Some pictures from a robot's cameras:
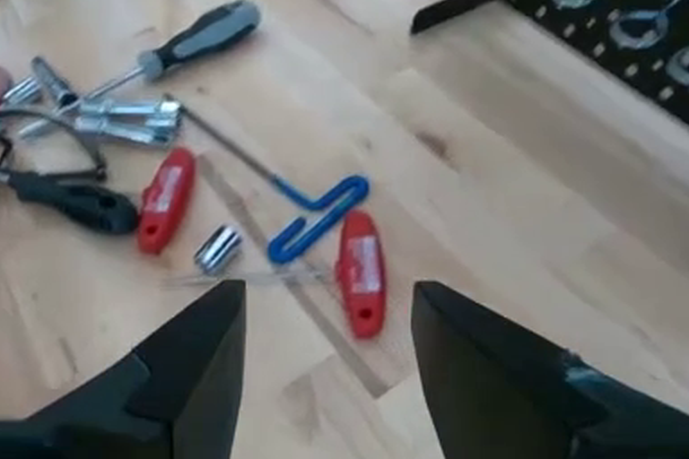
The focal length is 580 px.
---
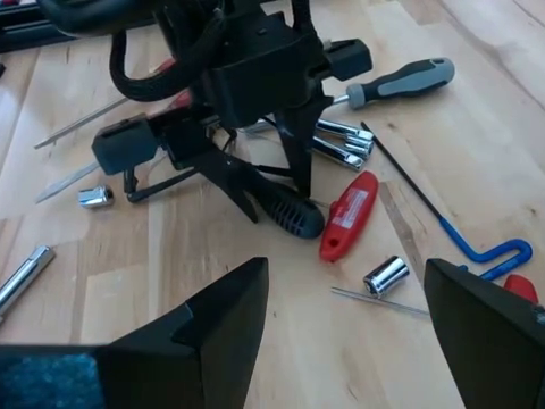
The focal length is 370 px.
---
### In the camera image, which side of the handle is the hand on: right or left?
left

